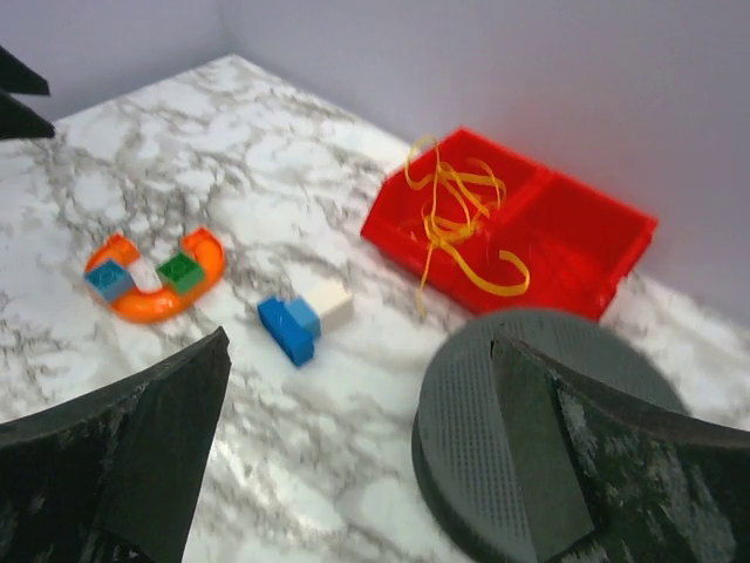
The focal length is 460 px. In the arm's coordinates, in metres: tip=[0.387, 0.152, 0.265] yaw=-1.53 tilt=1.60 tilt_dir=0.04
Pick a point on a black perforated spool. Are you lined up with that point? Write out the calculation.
Black perforated spool: pixel (459, 442)
Where the gripper would land if lowered straight down: (351, 536)
Offset right in the picture ~ 0.073 m
Offset up in the picture ~ 0.042 m
Picture right, in the arm's axes = (cos(yaw), sin(yaw)) = (cos(-1.53), sin(-1.53)) = (0.041, -0.999)
Picture up, in the arm's axes = (-sin(yaw), cos(yaw)) = (0.999, 0.041)
Move = offset right * picture right + offset up * picture up = 0.073 * (0.041, -0.999) + 0.042 * (0.999, 0.041) = (0.045, -0.071) m
Target = tip + move = (0.387, 0.152) + (0.045, -0.071) = (0.432, 0.081) m
Length of the move = sqrt(0.045**2 + (-0.071)**2) = 0.084 m
Lined up (within 0.02 m)? 0.084 >= 0.02, so no
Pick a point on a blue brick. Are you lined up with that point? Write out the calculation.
Blue brick: pixel (110, 280)
Where the gripper would land if lowered straight down: (351, 536)
Offset right in the picture ~ -0.236 m
Offset up in the picture ~ 0.210 m
Picture right, in the arm's axes = (cos(yaw), sin(yaw)) = (cos(-1.53), sin(-1.53)) = (0.041, -0.999)
Picture up, in the arm's axes = (-sin(yaw), cos(yaw)) = (0.999, 0.041)
Move = offset right * picture right + offset up * picture up = -0.236 * (0.041, -0.999) + 0.210 * (0.999, 0.041) = (0.200, 0.244) m
Target = tip + move = (0.387, 0.152) + (0.200, 0.244) = (0.587, 0.396) m
Length of the move = sqrt(0.200**2 + 0.244**2) = 0.315 m
Lined up (within 0.02 m)? 0.315 >= 0.02, so no
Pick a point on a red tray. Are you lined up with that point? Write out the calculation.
Red tray: pixel (579, 239)
Where the gripper would land if lowered straight down: (351, 536)
Offset right in the picture ~ 0.246 m
Offset up in the picture ~ 0.289 m
Picture right, in the arm's axes = (cos(yaw), sin(yaw)) = (cos(-1.53), sin(-1.53)) = (0.041, -0.999)
Picture up, in the arm's axes = (-sin(yaw), cos(yaw)) = (0.999, 0.041)
Move = offset right * picture right + offset up * picture up = 0.246 * (0.041, -0.999) + 0.289 * (0.999, 0.041) = (0.299, -0.234) m
Target = tip + move = (0.387, 0.152) + (0.299, -0.234) = (0.686, -0.082) m
Length of the move = sqrt(0.299**2 + (-0.234)**2) = 0.380 m
Lined up (within 0.02 m)? 0.380 >= 0.02, so no
